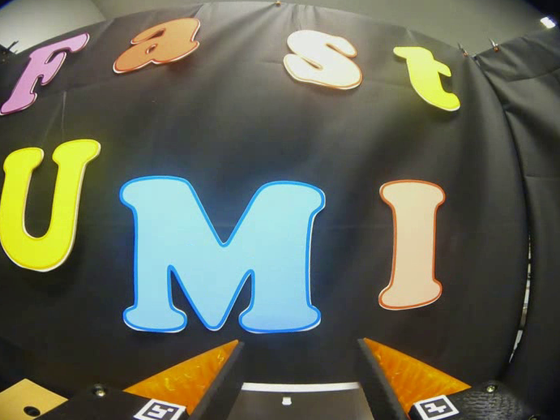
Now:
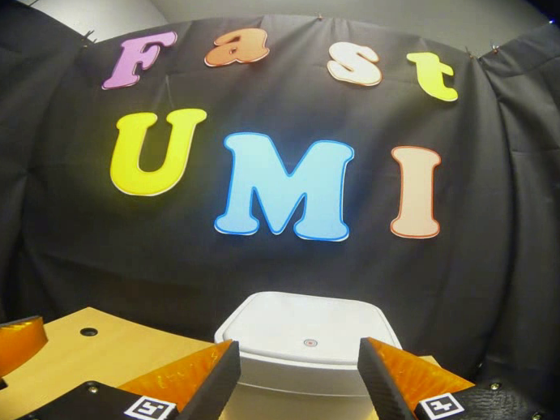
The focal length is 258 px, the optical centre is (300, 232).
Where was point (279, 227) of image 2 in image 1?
[216, 320]
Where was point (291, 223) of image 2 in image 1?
[234, 314]
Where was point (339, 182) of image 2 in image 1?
[304, 247]
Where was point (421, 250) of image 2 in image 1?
[415, 322]
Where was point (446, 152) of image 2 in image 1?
[451, 184]
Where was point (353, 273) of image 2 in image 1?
[329, 367]
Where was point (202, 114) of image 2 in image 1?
[94, 148]
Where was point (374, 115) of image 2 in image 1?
[354, 135]
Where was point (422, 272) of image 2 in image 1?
[419, 349]
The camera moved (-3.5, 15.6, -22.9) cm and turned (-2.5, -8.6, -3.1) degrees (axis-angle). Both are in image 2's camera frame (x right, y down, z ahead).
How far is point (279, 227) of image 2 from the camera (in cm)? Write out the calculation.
Match in image 1: (216, 320)
Lens distortion: too large to triangulate
Depth ≈ 63.5 cm
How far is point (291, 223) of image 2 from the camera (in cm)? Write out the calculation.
Match in image 1: (234, 314)
Lens distortion: too large to triangulate
Depth ≈ 64.2 cm
